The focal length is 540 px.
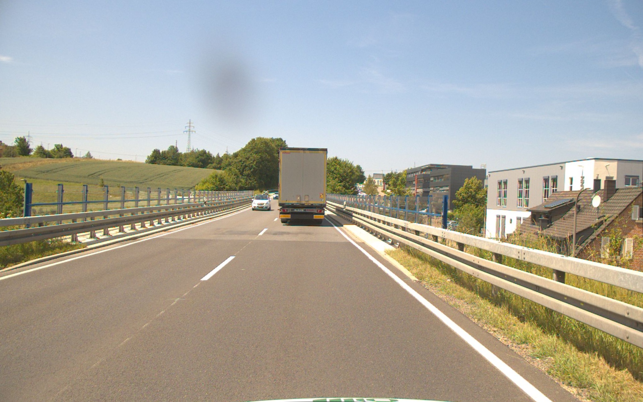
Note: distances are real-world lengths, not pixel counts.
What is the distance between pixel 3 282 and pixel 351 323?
21.6 ft

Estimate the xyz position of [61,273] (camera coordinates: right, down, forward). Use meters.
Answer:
(-5.19, 1.42, 10.59)

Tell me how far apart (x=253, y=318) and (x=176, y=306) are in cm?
138

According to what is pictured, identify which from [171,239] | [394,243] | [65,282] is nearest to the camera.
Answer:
[65,282]

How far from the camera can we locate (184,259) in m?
13.5

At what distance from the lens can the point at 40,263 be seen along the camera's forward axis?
11956mm

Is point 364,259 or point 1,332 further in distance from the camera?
point 364,259

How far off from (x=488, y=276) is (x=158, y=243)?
40.3 ft

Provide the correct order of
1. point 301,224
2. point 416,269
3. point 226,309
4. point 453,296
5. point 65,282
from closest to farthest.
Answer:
point 226,309 < point 453,296 < point 65,282 < point 416,269 < point 301,224

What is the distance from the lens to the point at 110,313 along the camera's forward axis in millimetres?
7104

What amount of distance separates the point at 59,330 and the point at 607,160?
84.1 metres

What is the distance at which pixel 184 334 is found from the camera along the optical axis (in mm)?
6063

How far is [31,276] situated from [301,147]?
745 inches

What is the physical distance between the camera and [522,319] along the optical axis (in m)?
7.02

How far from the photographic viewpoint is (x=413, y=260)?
1292cm

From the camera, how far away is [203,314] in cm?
708

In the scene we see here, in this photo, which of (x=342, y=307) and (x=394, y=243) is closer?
(x=342, y=307)

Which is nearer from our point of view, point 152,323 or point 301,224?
point 152,323

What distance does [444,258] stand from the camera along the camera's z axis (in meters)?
10.4

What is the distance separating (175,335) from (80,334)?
41.1 inches

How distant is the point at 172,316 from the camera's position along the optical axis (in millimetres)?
6913

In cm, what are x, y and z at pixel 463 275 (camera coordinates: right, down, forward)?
(250, 135, 985)

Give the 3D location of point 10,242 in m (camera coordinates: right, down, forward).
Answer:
(-6.83, 0.91, 11.67)
